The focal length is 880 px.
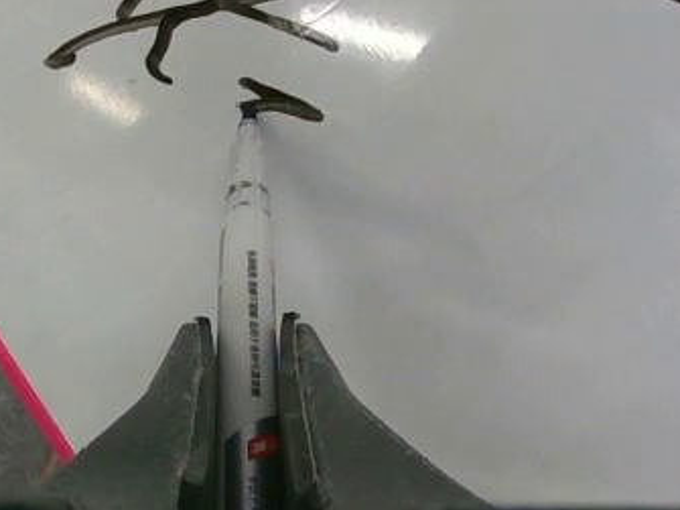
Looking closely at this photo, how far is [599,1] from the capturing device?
0.526 feet

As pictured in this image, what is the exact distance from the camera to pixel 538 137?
174mm

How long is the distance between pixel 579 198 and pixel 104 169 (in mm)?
107

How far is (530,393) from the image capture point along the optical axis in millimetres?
199

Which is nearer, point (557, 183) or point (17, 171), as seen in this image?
point (557, 183)

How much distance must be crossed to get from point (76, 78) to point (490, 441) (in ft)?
0.418

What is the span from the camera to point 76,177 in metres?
0.209

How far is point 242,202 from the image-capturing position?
168 millimetres

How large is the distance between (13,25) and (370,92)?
85 mm

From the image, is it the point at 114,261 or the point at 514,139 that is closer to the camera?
the point at 514,139

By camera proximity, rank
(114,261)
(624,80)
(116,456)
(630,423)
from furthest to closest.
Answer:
(114,261) → (630,423) → (624,80) → (116,456)

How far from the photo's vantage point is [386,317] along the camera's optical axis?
20.1 centimetres

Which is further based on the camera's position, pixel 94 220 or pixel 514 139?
pixel 94 220

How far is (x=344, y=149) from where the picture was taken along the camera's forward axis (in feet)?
0.611

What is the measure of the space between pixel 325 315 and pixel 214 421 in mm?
98

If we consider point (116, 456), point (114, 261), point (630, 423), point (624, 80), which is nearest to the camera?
point (116, 456)

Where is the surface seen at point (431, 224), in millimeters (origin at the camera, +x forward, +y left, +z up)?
(188, -19, 6)

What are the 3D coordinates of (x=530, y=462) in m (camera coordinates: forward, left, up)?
(0.207, -0.043, -0.048)

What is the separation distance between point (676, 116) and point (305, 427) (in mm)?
104

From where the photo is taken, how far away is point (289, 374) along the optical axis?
125 millimetres

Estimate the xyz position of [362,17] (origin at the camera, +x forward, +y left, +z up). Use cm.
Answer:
(17.3, -0.4, 4.7)

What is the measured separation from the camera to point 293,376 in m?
0.120

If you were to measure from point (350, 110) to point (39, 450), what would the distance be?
0.532 ft
